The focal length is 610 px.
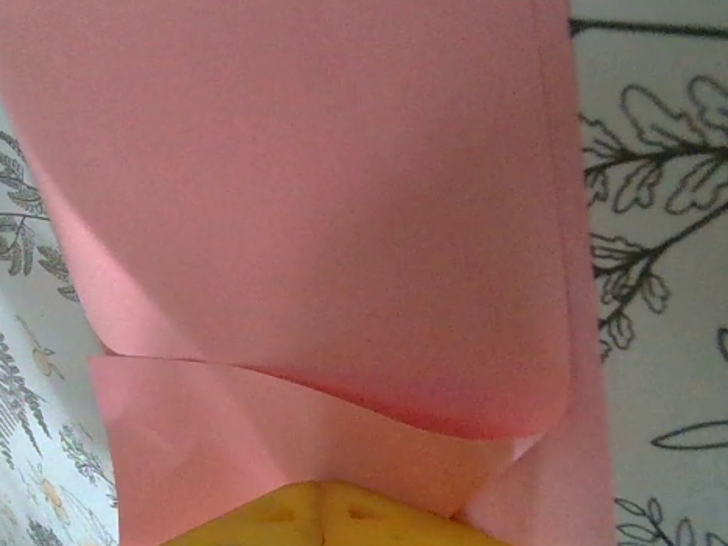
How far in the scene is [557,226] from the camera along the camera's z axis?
0.181 feet

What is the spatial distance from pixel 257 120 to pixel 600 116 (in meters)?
0.039

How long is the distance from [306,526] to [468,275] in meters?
0.037

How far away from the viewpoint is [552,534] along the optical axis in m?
0.068

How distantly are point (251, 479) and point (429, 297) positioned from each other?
56 mm

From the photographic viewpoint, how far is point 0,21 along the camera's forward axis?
0.328ft

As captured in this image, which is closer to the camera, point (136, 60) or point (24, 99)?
point (136, 60)

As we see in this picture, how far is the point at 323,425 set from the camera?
0.086 metres

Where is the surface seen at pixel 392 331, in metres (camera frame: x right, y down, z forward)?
(0.003, 0.007, 0.072)

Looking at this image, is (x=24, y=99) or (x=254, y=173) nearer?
(x=254, y=173)

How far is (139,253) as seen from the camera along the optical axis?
100mm

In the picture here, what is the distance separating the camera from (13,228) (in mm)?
131

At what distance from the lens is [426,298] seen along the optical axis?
6.7 cm

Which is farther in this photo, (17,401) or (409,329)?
(17,401)

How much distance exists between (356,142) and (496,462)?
39 mm

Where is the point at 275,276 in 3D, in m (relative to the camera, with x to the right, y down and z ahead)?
(-0.012, 0.001, 0.081)

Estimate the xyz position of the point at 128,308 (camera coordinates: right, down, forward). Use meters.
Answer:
(-0.043, 0.006, 0.109)

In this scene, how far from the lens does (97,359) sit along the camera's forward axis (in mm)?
125

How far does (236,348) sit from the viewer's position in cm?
9.3

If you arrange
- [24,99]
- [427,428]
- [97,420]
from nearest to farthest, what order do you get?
[427,428] → [24,99] → [97,420]

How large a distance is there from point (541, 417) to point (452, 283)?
0.016m

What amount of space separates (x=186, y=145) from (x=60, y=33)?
0.031m

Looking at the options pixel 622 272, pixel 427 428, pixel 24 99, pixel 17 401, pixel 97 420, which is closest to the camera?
pixel 622 272
